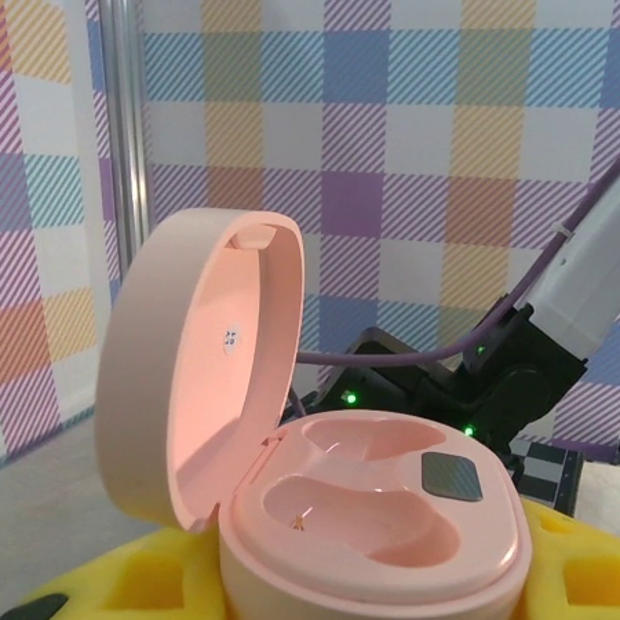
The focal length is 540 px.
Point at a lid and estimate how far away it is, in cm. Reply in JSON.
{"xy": [204, 329], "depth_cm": 8.0}
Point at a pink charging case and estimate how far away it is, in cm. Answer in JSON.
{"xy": [375, 538], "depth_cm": 6.7}
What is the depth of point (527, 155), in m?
0.686
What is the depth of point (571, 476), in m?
0.562
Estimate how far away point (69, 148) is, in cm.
70.6
